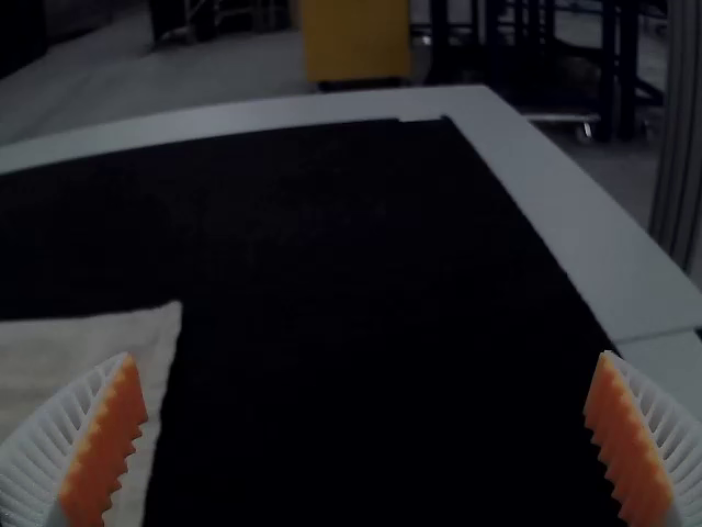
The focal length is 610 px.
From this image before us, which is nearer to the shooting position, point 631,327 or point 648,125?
point 631,327

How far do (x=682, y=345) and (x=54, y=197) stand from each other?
76.7 cm

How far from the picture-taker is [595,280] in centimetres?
49.3

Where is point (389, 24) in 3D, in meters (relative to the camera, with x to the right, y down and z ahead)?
(0.168, -1.377, 3.047)

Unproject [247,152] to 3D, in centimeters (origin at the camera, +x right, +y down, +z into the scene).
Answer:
(-15.3, -17.0, 80.3)

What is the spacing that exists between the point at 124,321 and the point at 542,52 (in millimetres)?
3282

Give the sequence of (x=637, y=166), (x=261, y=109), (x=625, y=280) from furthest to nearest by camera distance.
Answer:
(x=637, y=166) → (x=261, y=109) → (x=625, y=280)

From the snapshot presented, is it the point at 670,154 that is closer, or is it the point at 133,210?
the point at 133,210

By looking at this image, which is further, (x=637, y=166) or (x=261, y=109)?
(x=637, y=166)

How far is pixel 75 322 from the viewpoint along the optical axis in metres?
0.464

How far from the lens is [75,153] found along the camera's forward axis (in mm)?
908

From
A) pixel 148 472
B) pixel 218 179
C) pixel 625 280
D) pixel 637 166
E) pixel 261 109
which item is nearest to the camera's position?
pixel 148 472

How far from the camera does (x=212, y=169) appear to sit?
755 millimetres

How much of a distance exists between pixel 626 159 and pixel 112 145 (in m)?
2.368

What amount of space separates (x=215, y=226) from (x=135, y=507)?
35.8 cm

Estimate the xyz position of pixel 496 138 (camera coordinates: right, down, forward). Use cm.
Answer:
(19.4, -19.5, 82.1)

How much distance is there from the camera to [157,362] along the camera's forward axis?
41.4cm

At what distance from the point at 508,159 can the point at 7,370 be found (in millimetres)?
631

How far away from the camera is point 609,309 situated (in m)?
0.454

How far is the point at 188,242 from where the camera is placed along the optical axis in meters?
0.581

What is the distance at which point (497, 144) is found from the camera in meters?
0.799

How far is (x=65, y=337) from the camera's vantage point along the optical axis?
0.445 metres

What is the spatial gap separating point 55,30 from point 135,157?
676.9 cm
